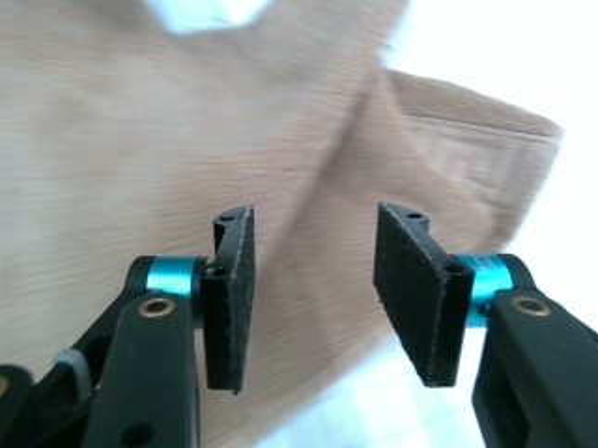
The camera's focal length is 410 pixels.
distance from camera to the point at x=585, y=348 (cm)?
Around 6 cm.
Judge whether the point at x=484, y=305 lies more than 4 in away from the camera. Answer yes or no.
No.
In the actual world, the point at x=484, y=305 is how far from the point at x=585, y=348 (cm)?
Around 2 cm.
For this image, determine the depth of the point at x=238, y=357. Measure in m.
Around 0.08 m.
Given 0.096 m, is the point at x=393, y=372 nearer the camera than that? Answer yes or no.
No.
